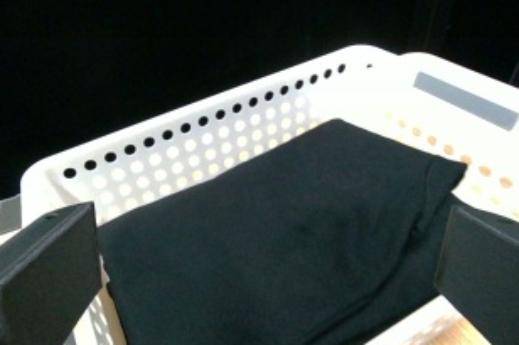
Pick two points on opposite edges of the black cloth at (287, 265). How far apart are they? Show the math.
Actual size ≈ 20.7 cm
Opposite edges: (129, 337), (448, 193)
Size in the image = √((448 − 129)² + (337 − 193)²) = 350 px
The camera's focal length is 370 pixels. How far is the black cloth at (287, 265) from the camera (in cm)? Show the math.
Depth = focal length × actual size / size in the image = 370 × 20.7 / 350 = 21.9 cm
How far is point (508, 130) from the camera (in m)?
0.232
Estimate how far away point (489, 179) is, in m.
0.254
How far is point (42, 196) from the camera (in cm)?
23.2
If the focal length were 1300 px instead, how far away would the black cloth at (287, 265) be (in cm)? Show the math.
Depth = focal length × actual size / size in the image = 1300 × 20.7 / 350 = 76.9 cm
